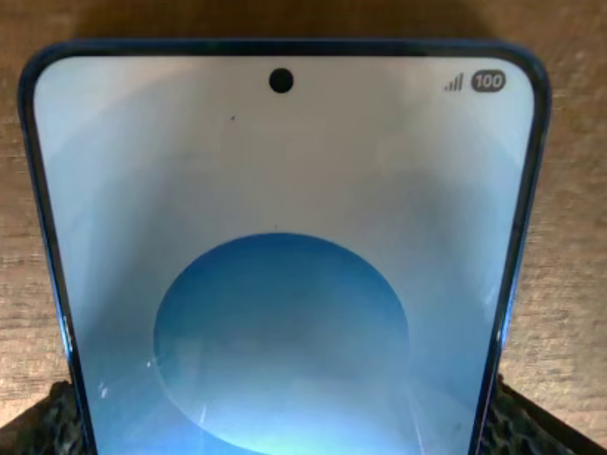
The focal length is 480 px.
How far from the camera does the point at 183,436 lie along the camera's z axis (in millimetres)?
84

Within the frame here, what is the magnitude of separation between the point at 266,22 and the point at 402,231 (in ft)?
0.13

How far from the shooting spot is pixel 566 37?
7.7 cm

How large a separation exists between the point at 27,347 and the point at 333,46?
84 millimetres

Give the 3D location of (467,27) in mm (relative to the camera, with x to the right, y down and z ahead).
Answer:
(26, -31, 77)

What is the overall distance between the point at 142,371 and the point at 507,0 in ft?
0.28

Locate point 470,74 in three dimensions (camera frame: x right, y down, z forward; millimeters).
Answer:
(22, -20, 64)

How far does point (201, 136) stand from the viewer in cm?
6.6

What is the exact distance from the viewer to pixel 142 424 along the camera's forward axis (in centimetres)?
8.3

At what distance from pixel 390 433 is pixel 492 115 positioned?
0.06 metres

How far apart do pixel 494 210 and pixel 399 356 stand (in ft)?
0.09

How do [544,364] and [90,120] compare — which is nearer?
[90,120]

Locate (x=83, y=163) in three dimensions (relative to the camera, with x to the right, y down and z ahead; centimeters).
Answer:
(-3.1, -0.9, 6.7)

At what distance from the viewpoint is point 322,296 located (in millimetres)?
76

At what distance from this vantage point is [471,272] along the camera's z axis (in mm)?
75

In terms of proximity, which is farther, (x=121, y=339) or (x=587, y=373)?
(x=587, y=373)

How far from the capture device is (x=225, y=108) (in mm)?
65

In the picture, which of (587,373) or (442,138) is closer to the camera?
(442,138)

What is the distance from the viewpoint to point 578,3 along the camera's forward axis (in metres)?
0.08

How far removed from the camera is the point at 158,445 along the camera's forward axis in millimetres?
85

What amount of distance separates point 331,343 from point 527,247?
0.04m
